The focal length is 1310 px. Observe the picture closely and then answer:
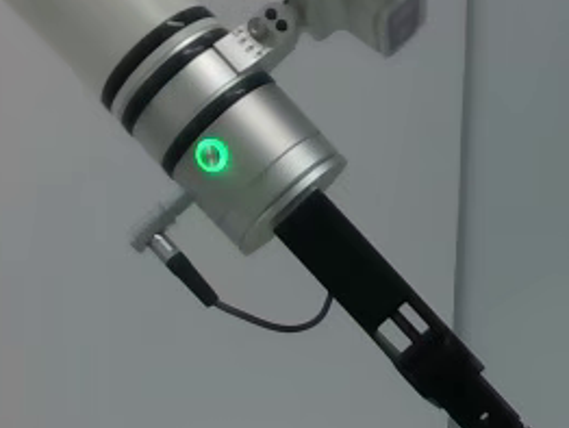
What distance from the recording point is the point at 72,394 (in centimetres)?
86.7

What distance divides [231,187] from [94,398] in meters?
0.393

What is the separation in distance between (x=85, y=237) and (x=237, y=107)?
37.4 centimetres

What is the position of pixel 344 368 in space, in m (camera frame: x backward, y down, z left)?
(-0.972, 0.114, -0.044)

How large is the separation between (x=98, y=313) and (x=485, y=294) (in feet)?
1.002

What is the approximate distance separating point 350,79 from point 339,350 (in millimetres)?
200

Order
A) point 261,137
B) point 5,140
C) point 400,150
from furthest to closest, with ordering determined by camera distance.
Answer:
point 400,150
point 5,140
point 261,137

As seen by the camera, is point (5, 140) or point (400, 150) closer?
point (5, 140)

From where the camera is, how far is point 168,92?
0.520 metres

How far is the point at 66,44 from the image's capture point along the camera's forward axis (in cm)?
54.1

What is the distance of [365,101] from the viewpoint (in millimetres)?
978

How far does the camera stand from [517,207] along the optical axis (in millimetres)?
978

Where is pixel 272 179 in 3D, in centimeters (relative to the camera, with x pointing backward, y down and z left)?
(-51.2, -1.3, 0.4)

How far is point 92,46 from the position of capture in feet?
1.742

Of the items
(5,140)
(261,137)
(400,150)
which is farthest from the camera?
(400,150)

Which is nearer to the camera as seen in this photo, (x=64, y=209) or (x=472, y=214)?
(x=64, y=209)

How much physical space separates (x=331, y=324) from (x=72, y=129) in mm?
235

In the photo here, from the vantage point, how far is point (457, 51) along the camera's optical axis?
1.022 meters

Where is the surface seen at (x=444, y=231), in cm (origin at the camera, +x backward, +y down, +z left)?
(-101.8, 1.3, -12.4)

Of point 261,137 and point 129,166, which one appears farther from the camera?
point 129,166

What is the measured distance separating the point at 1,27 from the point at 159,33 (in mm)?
346

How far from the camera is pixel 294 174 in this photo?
0.509m

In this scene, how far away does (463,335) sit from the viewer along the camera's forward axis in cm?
103.0
